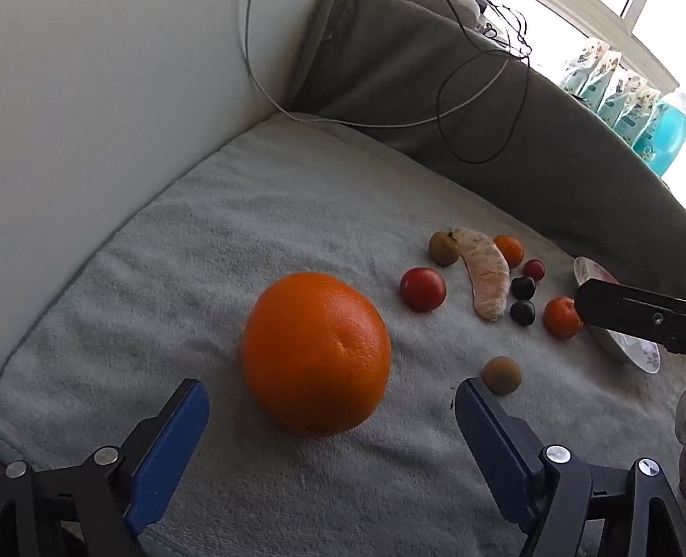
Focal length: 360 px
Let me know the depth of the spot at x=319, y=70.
~395 mm

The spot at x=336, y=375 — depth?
~126 mm

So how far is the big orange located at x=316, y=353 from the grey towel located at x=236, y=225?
~138 mm

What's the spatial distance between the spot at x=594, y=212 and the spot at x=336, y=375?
~512 mm

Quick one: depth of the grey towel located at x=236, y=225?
~233 mm

